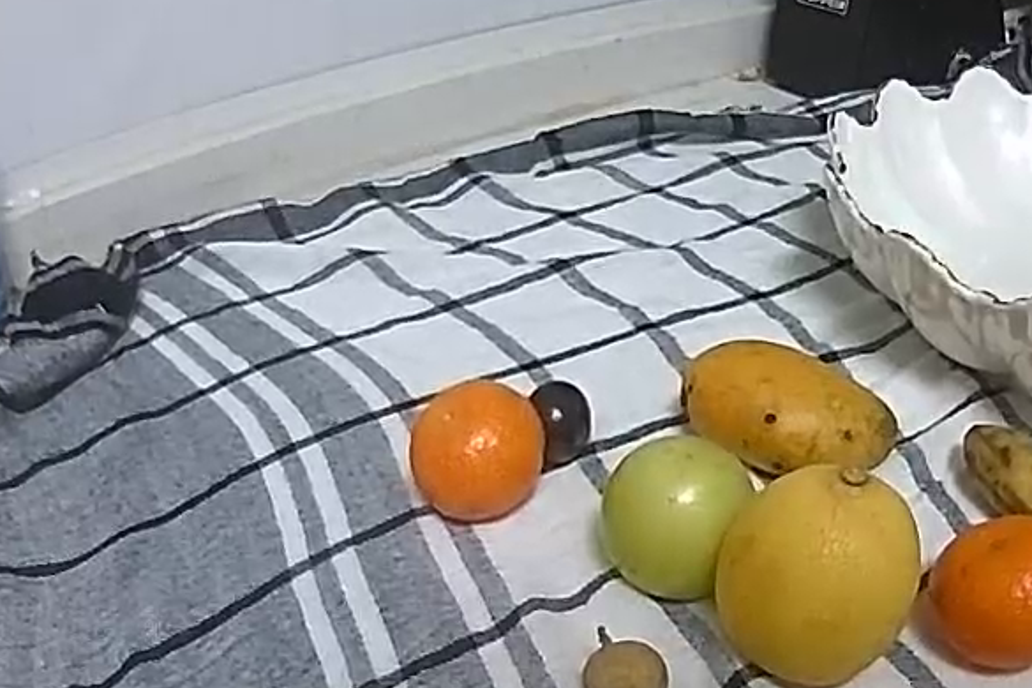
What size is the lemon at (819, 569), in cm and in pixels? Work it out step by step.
Actual span ≈ 6.0 cm
Edge pixels: (767, 673), (867, 474)
Span in pixels = √((867 - 767)² + (673 - 474)²) = 223 px
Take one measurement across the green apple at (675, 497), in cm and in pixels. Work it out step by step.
Actual span ≈ 4.8 cm
Edge pixels: (637, 587), (701, 440)
Span in pixels = √((701 - 637)² + (587 - 440)²) = 160 px
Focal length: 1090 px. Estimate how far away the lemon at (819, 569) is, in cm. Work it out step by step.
Depth = focal length × actual span / span in pixels = 1090 × 6.0 / 223 = 29.3 cm
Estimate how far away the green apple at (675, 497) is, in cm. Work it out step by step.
Depth = focal length × actual span / span in pixels = 1090 × 4.8 / 160 = 32.7 cm
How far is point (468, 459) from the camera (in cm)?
34.4
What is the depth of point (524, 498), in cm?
36.0
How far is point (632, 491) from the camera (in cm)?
32.2
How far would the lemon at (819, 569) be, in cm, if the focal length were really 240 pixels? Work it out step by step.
Depth = focal length × actual span / span in pixels = 240 × 6.0 / 223 = 6.5 cm
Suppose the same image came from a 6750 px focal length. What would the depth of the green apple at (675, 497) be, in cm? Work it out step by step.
Depth = focal length × actual span / span in pixels = 6750 × 4.8 / 160 = 202.5 cm
